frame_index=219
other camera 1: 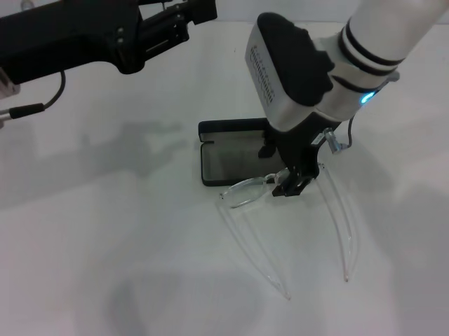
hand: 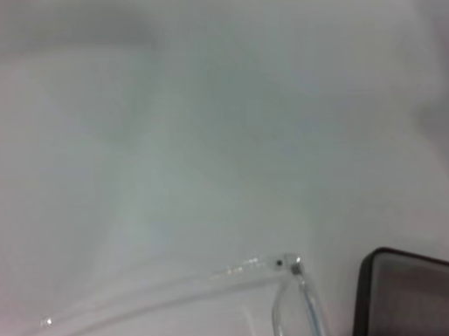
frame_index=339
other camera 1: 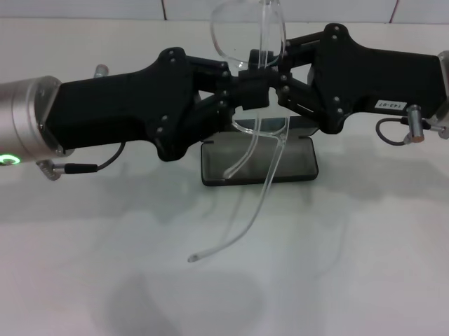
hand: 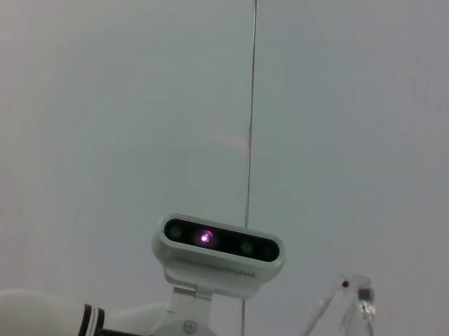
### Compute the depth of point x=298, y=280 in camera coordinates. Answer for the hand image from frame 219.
0.247 meters

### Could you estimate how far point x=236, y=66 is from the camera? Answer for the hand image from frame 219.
0.291 meters

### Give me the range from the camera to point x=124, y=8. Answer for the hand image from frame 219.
0.296 meters

